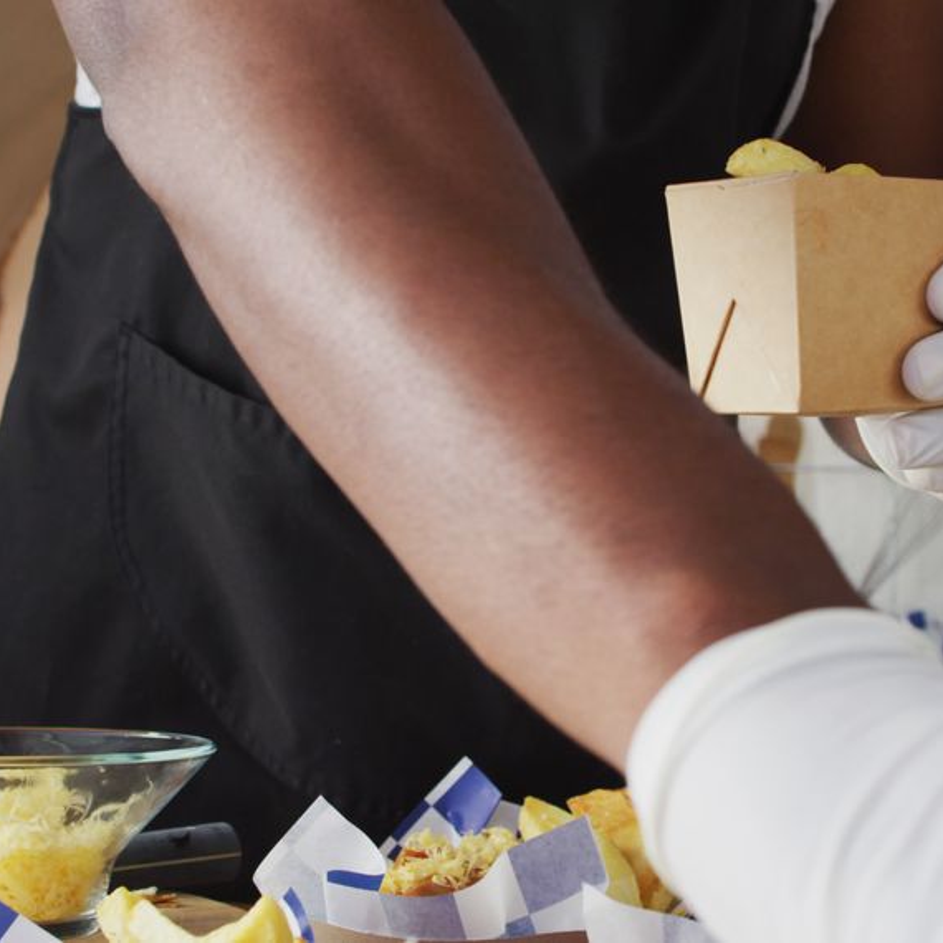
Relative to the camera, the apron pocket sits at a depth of 46.8 in.
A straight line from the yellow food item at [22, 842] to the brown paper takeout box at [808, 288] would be 14.7 in long.
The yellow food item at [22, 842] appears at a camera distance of 39.0 in.
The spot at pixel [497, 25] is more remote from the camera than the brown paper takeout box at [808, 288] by 11.7 in.
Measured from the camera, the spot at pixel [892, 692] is 27.8 in away.
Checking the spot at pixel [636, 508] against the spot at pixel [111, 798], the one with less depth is the spot at pixel [636, 508].
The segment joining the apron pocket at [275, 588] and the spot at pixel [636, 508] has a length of 19.4 in.
